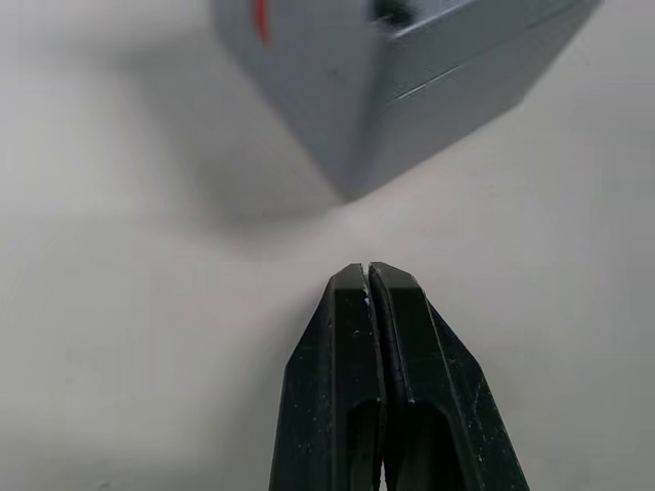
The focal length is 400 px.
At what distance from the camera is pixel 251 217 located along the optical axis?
11.9 centimetres

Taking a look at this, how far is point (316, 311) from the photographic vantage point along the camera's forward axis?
75 mm

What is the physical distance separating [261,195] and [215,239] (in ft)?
0.063

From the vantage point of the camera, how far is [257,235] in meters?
0.117

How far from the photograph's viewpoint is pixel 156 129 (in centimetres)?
12.9

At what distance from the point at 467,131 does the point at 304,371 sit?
9.9 centimetres

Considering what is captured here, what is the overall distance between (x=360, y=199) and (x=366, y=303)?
0.055 meters

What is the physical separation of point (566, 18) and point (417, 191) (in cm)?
5.7

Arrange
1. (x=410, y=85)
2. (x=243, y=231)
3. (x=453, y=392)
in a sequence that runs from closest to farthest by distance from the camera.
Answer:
(x=453, y=392) → (x=410, y=85) → (x=243, y=231)

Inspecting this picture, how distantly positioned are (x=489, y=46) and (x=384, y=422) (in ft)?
0.266

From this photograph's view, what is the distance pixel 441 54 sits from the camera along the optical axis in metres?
0.081

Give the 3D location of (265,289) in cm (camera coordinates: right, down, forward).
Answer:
(-1.7, 1.2, 11.1)

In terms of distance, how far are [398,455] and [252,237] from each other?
0.239ft

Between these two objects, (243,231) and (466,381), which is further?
(243,231)

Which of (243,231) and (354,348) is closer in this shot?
(354,348)

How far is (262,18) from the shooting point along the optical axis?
0.109m

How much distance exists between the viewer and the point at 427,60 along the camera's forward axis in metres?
0.080

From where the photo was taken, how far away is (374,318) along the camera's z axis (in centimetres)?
7.1

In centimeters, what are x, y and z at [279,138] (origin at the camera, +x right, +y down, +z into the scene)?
(-1.5, -3.4, 13.1)

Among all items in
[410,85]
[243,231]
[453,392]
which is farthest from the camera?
[243,231]

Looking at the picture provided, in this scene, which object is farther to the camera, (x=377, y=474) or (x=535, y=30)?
(x=535, y=30)

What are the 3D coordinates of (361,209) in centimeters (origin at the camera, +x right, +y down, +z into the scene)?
(1.0, -1.1, 12.2)

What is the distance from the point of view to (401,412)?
0.058 meters
